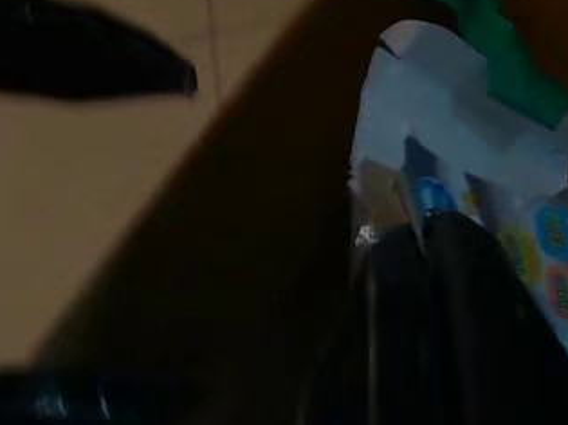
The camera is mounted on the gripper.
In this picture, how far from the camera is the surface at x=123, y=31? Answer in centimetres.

17.5 cm

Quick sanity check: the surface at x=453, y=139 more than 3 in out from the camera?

yes

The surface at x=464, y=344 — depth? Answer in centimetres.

7.4 cm

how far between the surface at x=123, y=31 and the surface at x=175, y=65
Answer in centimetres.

1.5 cm

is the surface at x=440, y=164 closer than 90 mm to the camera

no

